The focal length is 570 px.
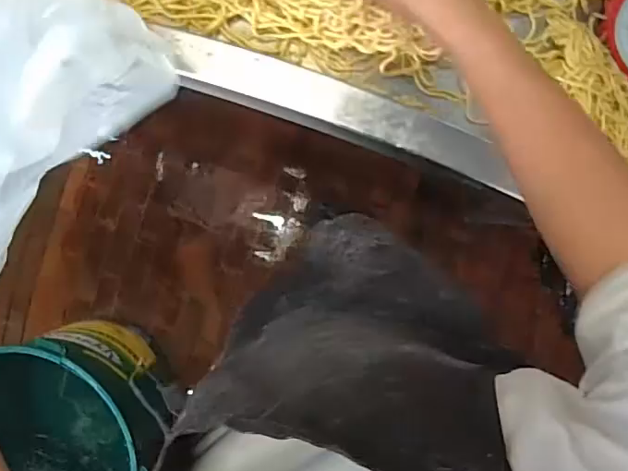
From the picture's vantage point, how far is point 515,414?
0.802 feet

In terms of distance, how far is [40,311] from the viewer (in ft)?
4.823

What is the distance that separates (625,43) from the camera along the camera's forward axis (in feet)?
2.141

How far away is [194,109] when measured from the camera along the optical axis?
4.687ft

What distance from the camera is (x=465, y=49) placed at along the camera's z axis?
15.48 inches

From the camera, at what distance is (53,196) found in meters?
1.470

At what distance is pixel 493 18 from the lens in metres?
0.397
